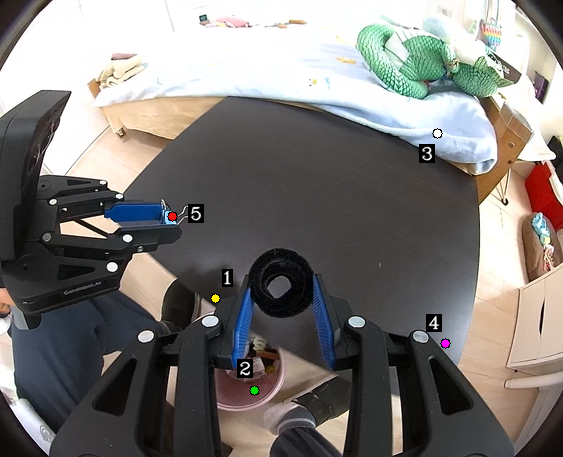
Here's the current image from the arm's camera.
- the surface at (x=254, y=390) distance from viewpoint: 40.5 centimeters
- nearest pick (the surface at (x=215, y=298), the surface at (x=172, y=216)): The surface at (x=172, y=216)
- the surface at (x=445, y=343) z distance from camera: 17.1 centimeters
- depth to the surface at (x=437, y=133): 28.4 centimeters
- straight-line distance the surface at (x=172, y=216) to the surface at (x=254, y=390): 46.5 centimeters
